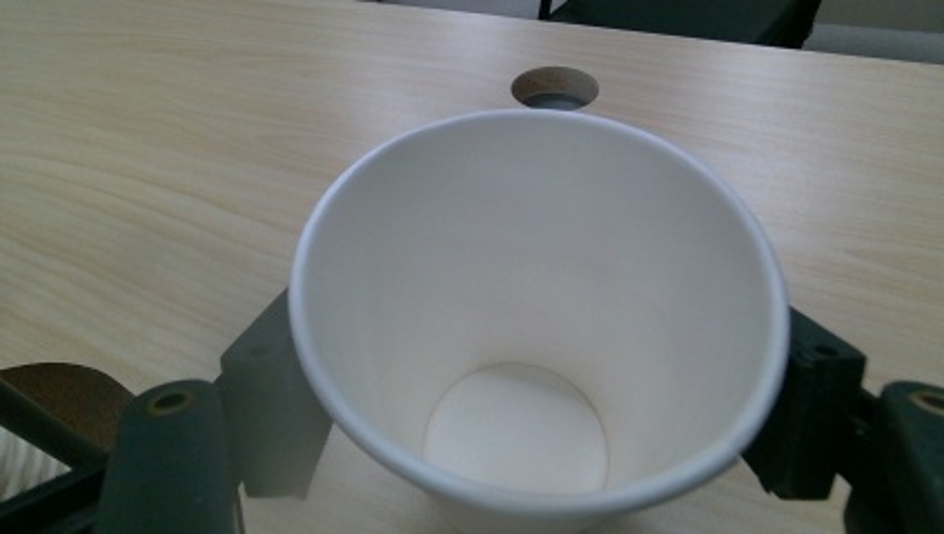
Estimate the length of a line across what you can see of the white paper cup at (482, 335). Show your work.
Real size ≈ 6.4 cm
Endpoints: (319, 394), (761, 236)
Size in pixels = sqrt((761 - 319)^2 + (394 - 236)^2) = 469 px
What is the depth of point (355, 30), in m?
0.35
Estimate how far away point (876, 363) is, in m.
0.16
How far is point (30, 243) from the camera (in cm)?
21.8
